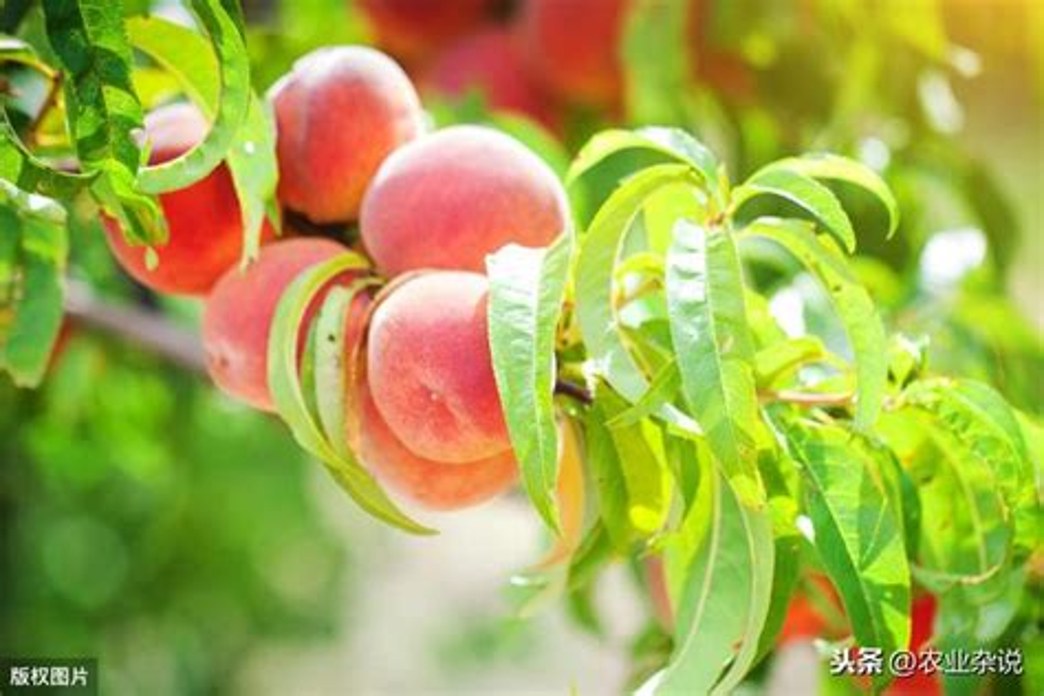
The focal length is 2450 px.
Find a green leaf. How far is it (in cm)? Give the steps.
Location: (529, 357)
Edges: (525, 247), (551, 527)
Apparent size = √((551 − 525)² + (527 − 247)²) = 281 px
Real size ≈ 8.7 cm
Depth = focal length × real size ÷ apparent size = 2450 × 8.7 ÷ 281 = 75.9 cm
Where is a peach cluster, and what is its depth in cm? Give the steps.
Location: (401, 241)
Edges: (274, 87), (498, 492)
Apparent size = √((498 − 274)² + (492 − 87)²) = 463 px
Real size ≈ 16.1 cm
Depth = focal length × real size ÷ apparent size = 2450 × 16.1 ÷ 463 = 85.2 cm
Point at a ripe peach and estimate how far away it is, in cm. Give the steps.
Location: (459, 201)
Edges: (360, 221), (560, 183)
Apparent size = √((560 − 360)² + (221 − 183)²) = 204 px
Real size ≈ 7.1 cm
Depth = focal length × real size ÷ apparent size = 2450 × 7.1 ÷ 204 = 85.3 cm
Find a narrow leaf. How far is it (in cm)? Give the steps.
Location: (855, 531)
Edges: (818, 426), (895, 648)
Apparent size = √((895 − 818)² + (648 − 426)²) = 235 px
Real size ≈ 7.7 cm
Depth = focal length × real size ÷ apparent size = 2450 × 7.7 ÷ 235 = 80.3 cm
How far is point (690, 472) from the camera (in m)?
0.82
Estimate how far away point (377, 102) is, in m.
0.90
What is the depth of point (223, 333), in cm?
86.0
